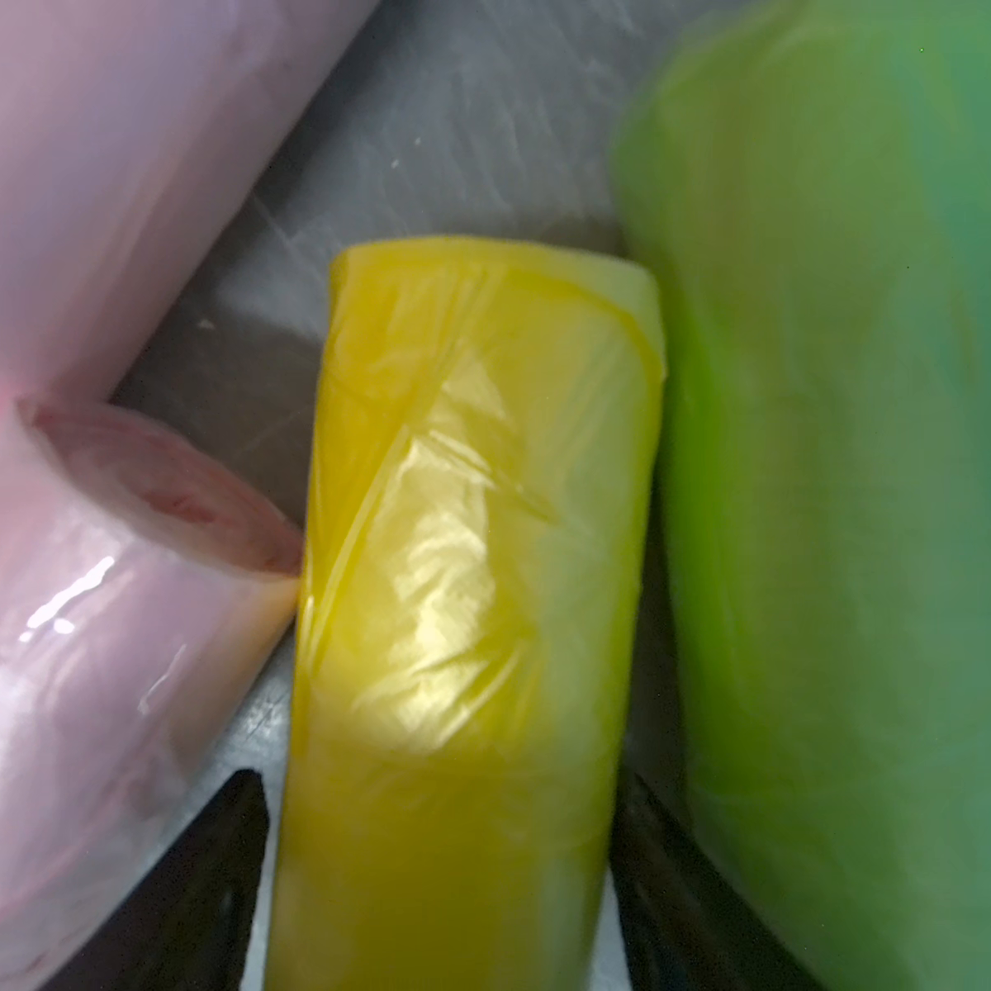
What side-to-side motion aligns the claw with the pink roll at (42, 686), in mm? 46 left
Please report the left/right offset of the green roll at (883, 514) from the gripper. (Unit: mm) 54 right
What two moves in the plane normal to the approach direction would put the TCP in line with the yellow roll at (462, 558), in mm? 3 right and 51 up
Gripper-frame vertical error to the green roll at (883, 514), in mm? 55 up
